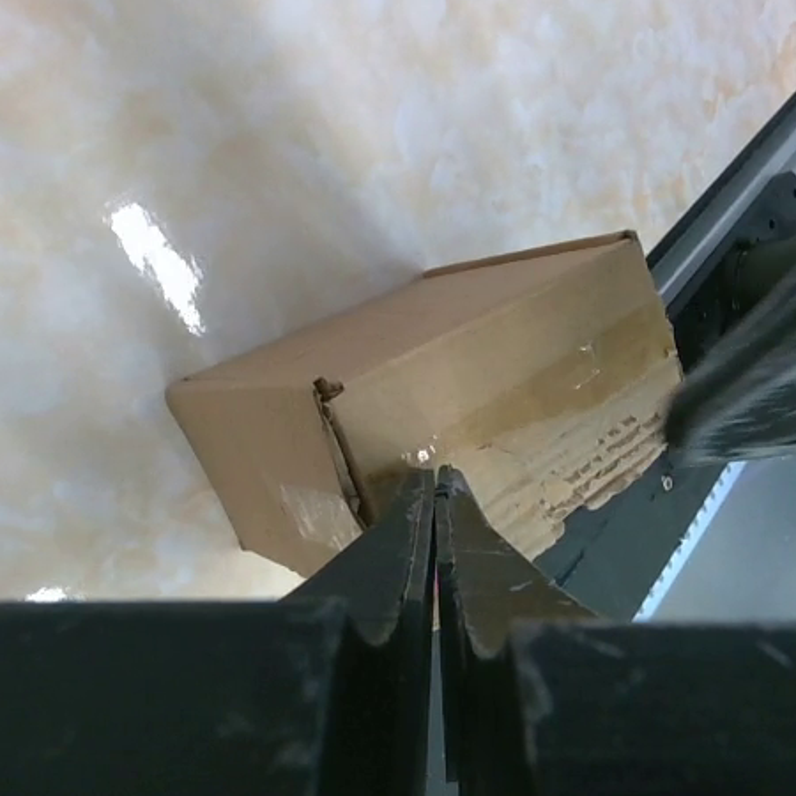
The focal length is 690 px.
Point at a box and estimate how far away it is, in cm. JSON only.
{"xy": [524, 368], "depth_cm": 16.7}
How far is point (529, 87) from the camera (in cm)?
31.2
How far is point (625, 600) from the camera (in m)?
0.346
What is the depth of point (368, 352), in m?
0.161
